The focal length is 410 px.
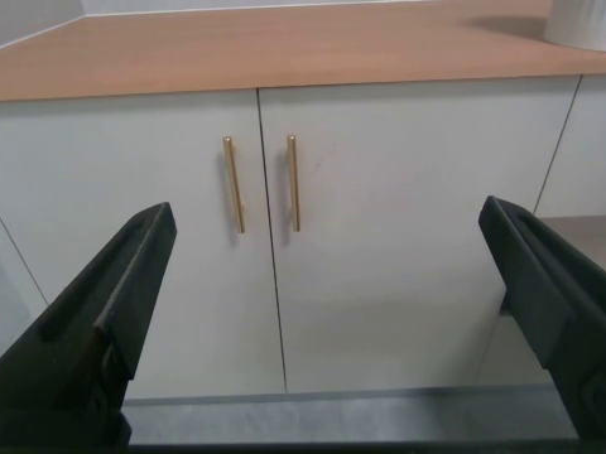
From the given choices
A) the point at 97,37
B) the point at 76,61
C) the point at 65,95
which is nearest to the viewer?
the point at 65,95

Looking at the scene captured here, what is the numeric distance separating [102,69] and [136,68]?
4.2 cm

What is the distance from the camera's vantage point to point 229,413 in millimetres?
831

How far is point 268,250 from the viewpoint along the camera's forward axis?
576mm

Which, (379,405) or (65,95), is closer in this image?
(65,95)

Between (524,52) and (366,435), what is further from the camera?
(366,435)

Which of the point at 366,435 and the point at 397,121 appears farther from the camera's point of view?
the point at 366,435

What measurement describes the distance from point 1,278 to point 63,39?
1.212 ft

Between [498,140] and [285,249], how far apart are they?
0.983ft

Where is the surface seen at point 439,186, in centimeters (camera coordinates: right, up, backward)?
(17.4, 5.2, -52.7)

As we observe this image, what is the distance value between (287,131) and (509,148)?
0.268 m

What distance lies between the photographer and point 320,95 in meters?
0.450

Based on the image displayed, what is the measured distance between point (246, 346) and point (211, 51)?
45.8cm

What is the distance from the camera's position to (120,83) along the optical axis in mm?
430

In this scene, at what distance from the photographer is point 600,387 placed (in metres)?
0.075

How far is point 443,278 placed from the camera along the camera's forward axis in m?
0.624

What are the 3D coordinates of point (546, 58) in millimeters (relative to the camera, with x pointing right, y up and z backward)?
(260, 180, -443)

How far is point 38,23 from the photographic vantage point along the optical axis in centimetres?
66.1

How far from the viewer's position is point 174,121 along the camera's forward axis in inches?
18.13

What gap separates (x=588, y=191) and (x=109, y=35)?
73.1cm

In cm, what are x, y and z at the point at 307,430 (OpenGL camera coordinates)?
(0.9, -40.0, -80.7)

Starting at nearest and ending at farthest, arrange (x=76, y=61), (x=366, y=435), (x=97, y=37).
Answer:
(x=76, y=61)
(x=97, y=37)
(x=366, y=435)

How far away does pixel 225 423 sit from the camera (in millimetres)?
818
